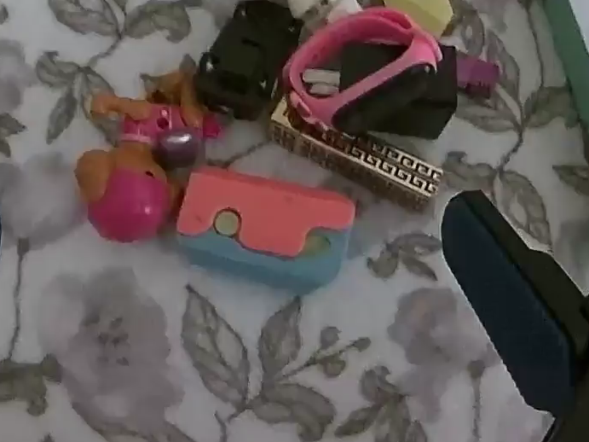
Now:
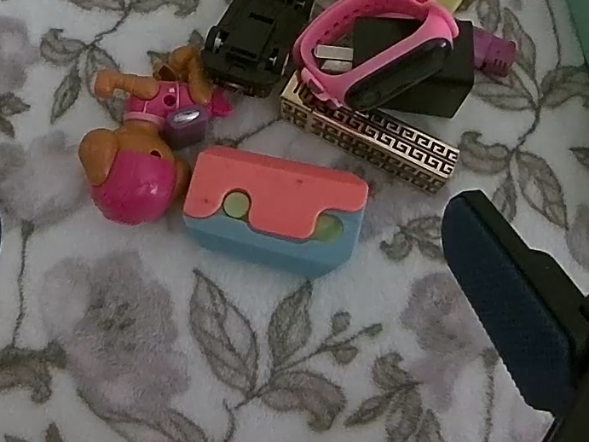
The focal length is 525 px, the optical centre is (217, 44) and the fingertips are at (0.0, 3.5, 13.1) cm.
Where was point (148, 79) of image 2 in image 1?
[142, 102]
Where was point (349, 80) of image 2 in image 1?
[336, 103]
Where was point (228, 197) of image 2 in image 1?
[219, 216]
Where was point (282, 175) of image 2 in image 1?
[272, 194]
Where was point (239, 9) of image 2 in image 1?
[231, 35]
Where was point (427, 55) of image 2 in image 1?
[412, 78]
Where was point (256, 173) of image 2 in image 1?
[247, 192]
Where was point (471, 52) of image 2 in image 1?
[455, 76]
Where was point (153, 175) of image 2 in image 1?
[147, 194]
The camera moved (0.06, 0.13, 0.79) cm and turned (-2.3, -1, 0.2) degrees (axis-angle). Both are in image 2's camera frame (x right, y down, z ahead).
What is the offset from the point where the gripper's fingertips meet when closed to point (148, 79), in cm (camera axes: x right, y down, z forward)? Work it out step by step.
Match in image 1: (142, 102)
Lens distortion: small
Corrected for the turn = (142, 102) rotated by (2.3, 1, -0.2) degrees = (152, 81)
Parallax in x = 152 - 148 = 4 px, too small to triangulate
Depth: about 22.2 cm
Right of the camera = (x - centre x) * depth / focal length = (148 - 217) * 22.2 / 525 = -2.9 cm
Down from the camera = (y - centre y) * depth / focal length = (79 - 44) * 22.2 / 525 = 1.5 cm
From the fingertips = (right, down, depth) - fingertips = (-2.9, 1.5, 22.2) - (0.0, 3.5, 13.1) = (-2.9, -2.0, 9.1) cm
Would closing now pinch that exact spot? no
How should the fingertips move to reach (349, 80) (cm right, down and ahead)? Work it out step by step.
Match in image 1: (336, 103)
Lens distortion: small
Corrected for the turn = (336, 103) rotated by (2.3, 1, -0.2) degrees = (345, 82)
Parallax in x = 345 - 349 = -4 px, too small to triangulate
Depth: about 18.9 cm
Right of the camera = (x - centre x) * depth / focal length = (349 - 217) * 18.9 / 525 = 4.8 cm
Down from the camera = (y - centre y) * depth / focal length = (80 - 44) * 18.9 / 525 = 1.3 cm
From the fingertips = (right, down, depth) - fingertips = (4.8, 1.3, 18.9) - (0.0, 3.5, 13.1) = (4.8, -2.2, 5.8) cm
Would closing now pinch that exact spot? no
